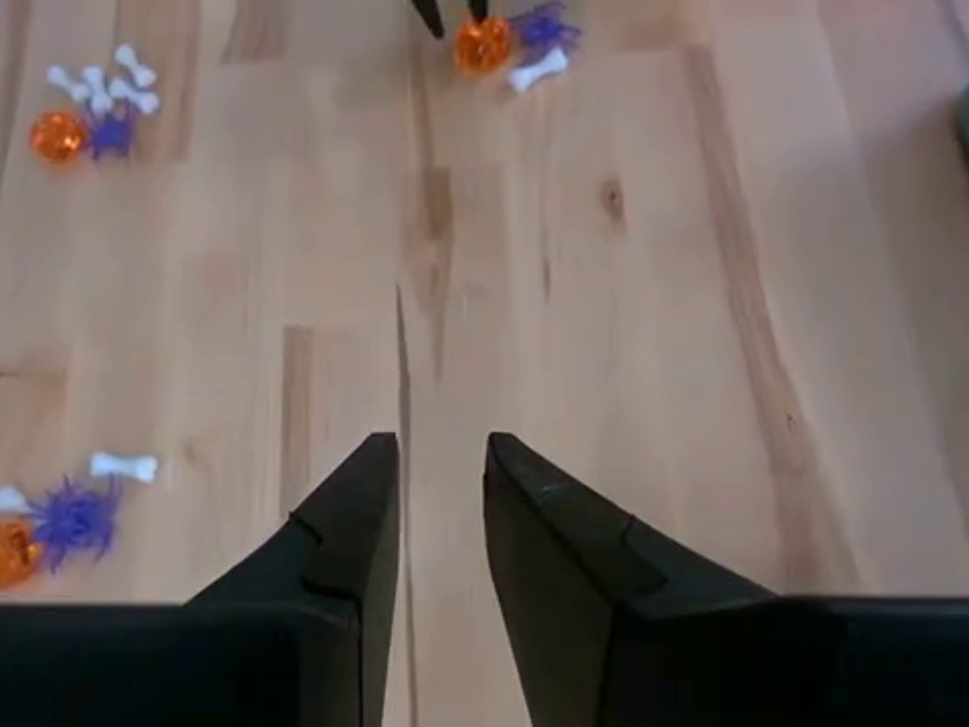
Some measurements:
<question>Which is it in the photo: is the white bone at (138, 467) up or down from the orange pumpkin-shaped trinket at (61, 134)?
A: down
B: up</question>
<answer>A: down</answer>
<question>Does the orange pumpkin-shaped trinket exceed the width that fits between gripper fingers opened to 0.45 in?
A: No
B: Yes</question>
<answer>B: Yes</answer>
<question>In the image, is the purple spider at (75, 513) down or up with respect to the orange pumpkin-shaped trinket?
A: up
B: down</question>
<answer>B: down</answer>
